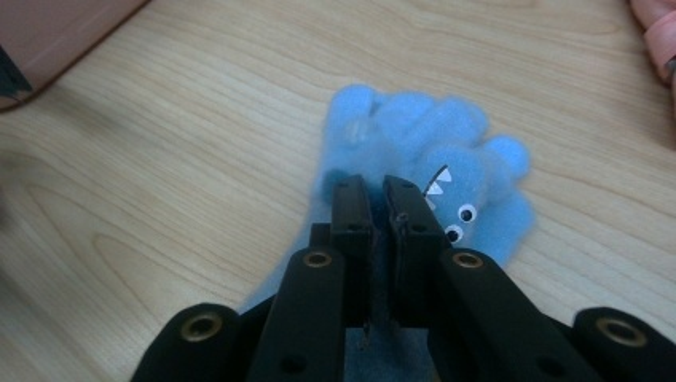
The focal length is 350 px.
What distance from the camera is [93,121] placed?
0.586 feet

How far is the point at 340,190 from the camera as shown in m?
0.094

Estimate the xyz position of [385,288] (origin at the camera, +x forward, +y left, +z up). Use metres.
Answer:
(0.087, -0.012, -0.024)

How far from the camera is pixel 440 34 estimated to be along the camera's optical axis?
185mm

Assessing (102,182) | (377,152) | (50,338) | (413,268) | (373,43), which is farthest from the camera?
(373,43)

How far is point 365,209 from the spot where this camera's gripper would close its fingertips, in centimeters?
2.8

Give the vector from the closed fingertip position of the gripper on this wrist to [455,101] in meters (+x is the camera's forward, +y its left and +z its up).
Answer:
(0.022, -0.037, 0.044)

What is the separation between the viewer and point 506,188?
115 millimetres

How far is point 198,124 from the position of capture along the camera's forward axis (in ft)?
0.564

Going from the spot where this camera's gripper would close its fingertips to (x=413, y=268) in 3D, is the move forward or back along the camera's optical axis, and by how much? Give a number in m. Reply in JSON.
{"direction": "back", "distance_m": 0.036}

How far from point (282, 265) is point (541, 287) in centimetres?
9.7

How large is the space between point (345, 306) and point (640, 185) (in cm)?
14.4

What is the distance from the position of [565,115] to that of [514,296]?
0.132 metres

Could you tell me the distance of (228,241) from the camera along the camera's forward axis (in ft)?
0.473

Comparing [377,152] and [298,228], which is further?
[298,228]

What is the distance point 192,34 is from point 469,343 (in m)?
0.215

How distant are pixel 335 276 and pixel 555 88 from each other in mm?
157

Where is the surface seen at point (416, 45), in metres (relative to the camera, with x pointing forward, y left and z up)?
(0.183, -0.043, 0.078)

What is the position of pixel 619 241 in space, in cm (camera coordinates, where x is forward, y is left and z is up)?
(13.1, -10.8, -1.9)

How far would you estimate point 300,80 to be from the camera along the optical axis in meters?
0.179

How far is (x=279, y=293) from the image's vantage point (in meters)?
0.062

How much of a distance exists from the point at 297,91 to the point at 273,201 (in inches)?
2.41

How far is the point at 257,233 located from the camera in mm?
145

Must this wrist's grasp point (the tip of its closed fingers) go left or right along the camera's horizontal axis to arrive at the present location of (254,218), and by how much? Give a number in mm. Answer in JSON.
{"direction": "left", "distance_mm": 44}

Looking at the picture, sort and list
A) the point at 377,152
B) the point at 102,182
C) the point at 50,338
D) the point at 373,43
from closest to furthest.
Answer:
the point at 377,152, the point at 50,338, the point at 102,182, the point at 373,43
